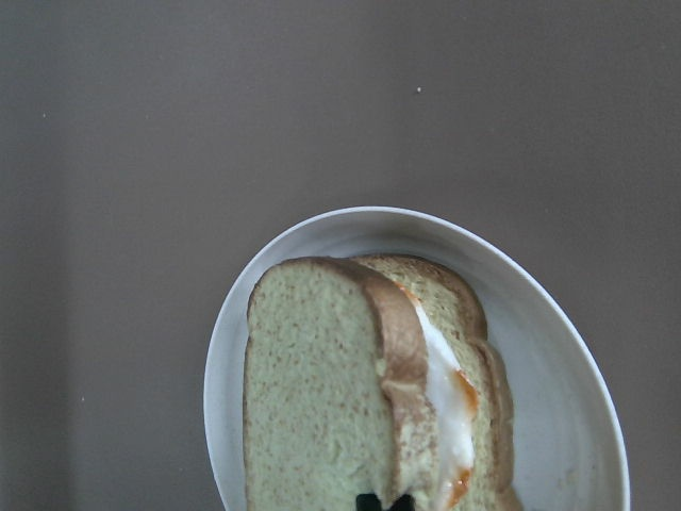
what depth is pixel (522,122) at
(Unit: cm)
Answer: approximately 20 cm
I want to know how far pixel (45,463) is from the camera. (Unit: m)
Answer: approximately 0.43 m
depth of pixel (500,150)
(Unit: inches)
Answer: approximately 8 in
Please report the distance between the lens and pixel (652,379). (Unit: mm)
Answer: approximately 178 mm
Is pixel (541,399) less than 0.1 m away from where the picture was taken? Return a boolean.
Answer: false
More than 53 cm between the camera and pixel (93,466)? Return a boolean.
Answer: false
